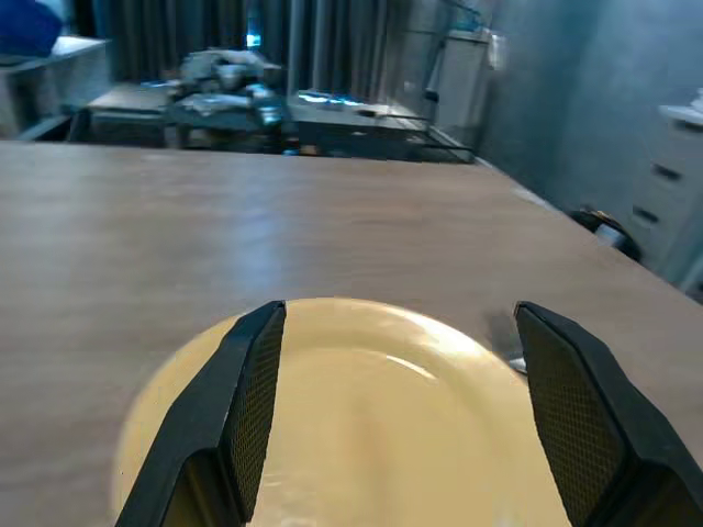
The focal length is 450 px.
Tell me the distance from the viewpoint to the plate @ column 361, row 428. (Unit: mm) Digits only.
=> 233
Nearer to camera: the spot at column 409, row 385, or the spot at column 74, row 430?
=> spot at column 74, row 430
Does the spot at column 271, row 378 lie farther from the camera than the spot at column 609, row 496? (Y/N)
=> Y
Camera-to-spot at column 231, row 288 range? (Unit: mm) Digits only.
=> 340
